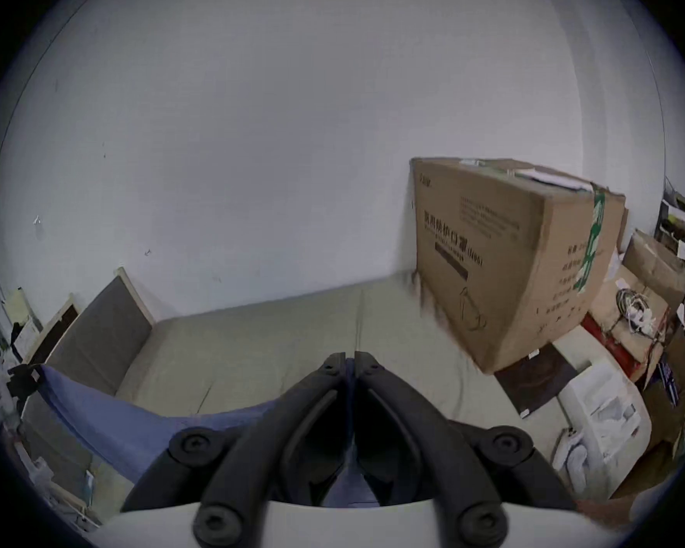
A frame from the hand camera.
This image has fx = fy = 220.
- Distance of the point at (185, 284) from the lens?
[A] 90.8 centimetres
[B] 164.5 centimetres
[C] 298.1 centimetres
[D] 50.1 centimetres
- [A]
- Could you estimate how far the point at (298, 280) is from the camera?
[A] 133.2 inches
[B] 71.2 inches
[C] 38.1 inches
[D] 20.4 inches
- [C]
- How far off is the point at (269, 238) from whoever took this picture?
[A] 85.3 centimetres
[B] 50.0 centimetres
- [A]
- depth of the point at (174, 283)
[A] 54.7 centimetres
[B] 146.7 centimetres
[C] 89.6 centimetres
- [C]
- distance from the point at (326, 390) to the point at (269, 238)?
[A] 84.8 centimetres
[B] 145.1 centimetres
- [A]
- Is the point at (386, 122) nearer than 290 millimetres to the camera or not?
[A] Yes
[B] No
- [B]
